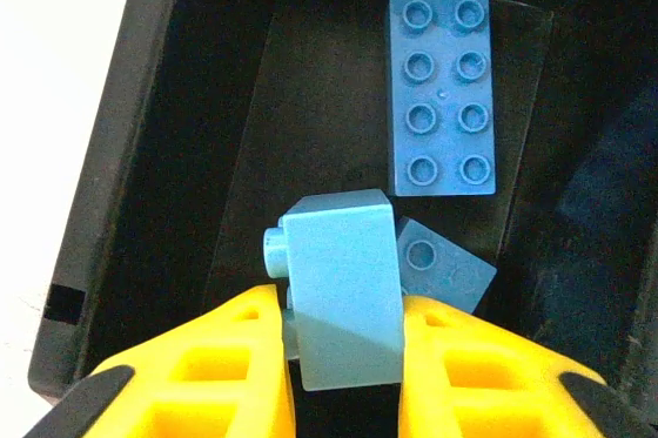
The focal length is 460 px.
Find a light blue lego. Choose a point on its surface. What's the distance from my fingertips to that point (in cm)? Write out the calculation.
Where the fingertips would meet: at (346, 322), depth ~ 9.5 cm
Light blue lego: at (441, 109), depth ~ 14.5 cm
Ahead = object depth - fingertip depth = 14.5 - 9.5 = 5.0 cm
Right of the fingertips ~ 3.0 cm
Down from the fingertips ~ -5.1 cm
Straight-line distance = sqrt(ahead**2 + right**2 + down**2) = sqrt(5.0**2 + 3.0**2 + (-5.1)**2) = 7.7 cm
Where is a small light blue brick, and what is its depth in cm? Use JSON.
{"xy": [438, 269], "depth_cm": 14.3}
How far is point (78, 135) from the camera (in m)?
0.17
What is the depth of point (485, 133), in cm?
14.4
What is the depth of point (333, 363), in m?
0.08
